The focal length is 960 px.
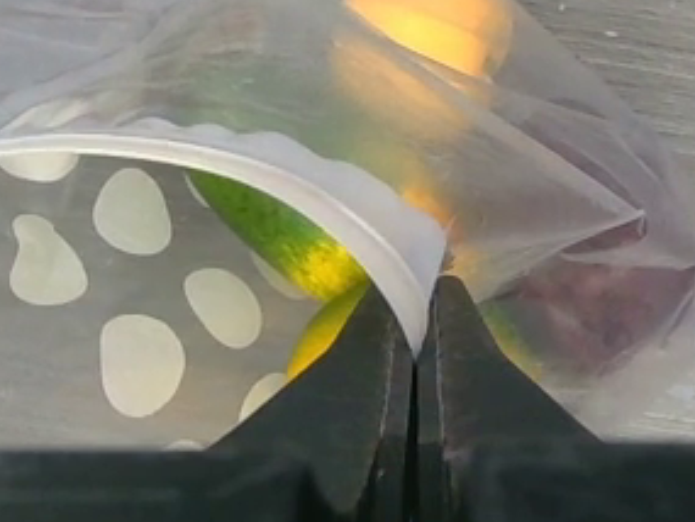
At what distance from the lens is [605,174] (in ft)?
1.14

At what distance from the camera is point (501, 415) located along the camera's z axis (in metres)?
0.09

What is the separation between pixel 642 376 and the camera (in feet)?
1.14

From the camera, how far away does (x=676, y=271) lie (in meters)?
0.35

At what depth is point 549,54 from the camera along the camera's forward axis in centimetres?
35.8

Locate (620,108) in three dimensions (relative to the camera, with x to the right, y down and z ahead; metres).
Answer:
(0.104, -0.058, 0.355)

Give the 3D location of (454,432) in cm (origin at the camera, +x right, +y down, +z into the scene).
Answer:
(1.0, 1.5, 8.6)

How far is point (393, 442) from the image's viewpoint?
89 mm

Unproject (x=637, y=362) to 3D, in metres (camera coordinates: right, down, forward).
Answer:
(0.107, 0.037, 0.347)

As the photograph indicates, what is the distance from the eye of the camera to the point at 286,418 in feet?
0.30

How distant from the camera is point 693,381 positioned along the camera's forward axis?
0.35 m

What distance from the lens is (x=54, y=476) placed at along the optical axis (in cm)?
3.7
